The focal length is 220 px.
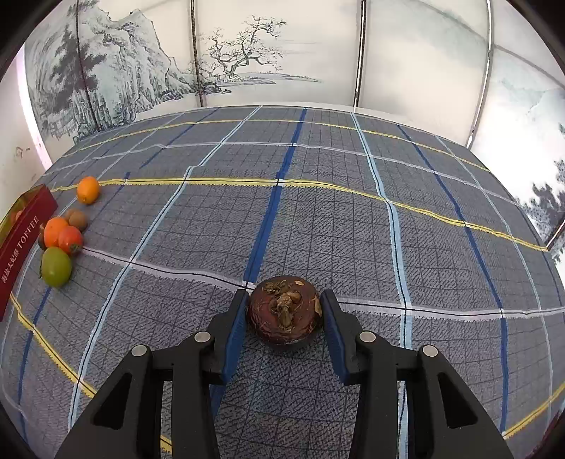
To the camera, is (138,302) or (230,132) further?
(230,132)

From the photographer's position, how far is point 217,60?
0.476 m

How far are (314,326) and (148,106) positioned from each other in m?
0.851

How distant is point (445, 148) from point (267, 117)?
0.375 metres

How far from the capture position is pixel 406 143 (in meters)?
0.311

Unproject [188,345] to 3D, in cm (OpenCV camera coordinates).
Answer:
(-3.6, 4.0, 6.9)

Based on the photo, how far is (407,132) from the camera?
1.172 feet

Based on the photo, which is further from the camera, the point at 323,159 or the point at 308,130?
the point at 308,130

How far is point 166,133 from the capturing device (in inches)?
13.64

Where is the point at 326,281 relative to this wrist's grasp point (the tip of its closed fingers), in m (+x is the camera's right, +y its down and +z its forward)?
(0.027, -0.009, 0.008)

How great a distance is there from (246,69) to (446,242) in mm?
669

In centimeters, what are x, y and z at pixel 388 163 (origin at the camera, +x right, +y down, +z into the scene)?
(14.0, -10.0, 25.1)

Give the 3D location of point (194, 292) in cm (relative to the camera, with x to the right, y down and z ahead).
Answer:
(-5.8, 3.5, 13.1)

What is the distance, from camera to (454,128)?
524mm

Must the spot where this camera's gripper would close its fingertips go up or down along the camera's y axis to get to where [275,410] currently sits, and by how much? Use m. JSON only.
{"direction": "down", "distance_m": 0.050}

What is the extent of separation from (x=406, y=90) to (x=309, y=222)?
2.148 feet

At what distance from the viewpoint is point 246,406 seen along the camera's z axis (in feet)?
0.281

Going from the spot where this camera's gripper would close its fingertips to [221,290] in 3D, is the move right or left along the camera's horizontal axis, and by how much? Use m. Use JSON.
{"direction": "left", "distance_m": 0.040}

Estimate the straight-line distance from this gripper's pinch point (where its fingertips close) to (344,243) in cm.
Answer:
6.4

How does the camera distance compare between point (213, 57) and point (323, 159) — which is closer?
point (323, 159)

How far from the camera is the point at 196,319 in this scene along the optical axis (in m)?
0.119

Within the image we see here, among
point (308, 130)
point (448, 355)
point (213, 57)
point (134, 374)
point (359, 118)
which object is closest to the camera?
point (134, 374)

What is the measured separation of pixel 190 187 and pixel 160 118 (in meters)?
0.430

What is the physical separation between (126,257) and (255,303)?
127 millimetres

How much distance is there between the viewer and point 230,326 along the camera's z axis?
0.084 m

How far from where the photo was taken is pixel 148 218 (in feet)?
0.591

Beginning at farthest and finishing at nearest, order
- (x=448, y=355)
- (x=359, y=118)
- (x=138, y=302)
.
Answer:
1. (x=359, y=118)
2. (x=138, y=302)
3. (x=448, y=355)
